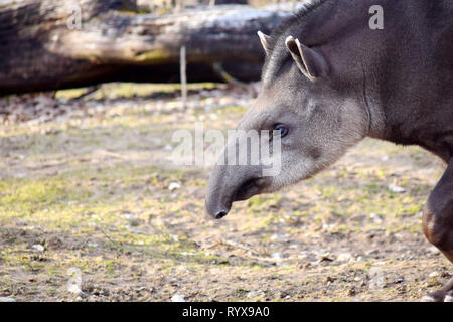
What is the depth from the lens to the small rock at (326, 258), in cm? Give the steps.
Opposite edges: (318, 257), (333, 257)
True size across the line of sight: about 13.1 cm
Size in the image = 333 - 318 = 15 px
Focal length: about 620 px
Depth = focal length * true size / size in the image = 620 * 13.1 / 15 = 541.5 cm
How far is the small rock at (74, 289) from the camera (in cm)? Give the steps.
Opposite edges: (67, 289), (81, 289)
True size across the line of sight: about 9.7 cm
Size in the image = 81 - 67 = 14 px
Depth = focal length * true size / size in the image = 620 * 9.7 / 14 = 429.6 cm
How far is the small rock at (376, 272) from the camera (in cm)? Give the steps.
Opposite edges: (368, 272), (383, 272)
True size across the line of sight: about 11.5 cm
Size in the image = 383 - 368 = 15 px
Depth = focal length * true size / size in the image = 620 * 11.5 / 15 = 475.3 cm
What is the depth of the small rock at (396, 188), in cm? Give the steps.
Opposite edges: (388, 185), (404, 191)
True size across the line of sight: about 20.1 cm
Size in the image = sqrt((404 - 388)^2 + (191 - 185)^2) = 17 px
Depth = focal length * true size / size in the image = 620 * 20.1 / 17 = 733.1 cm
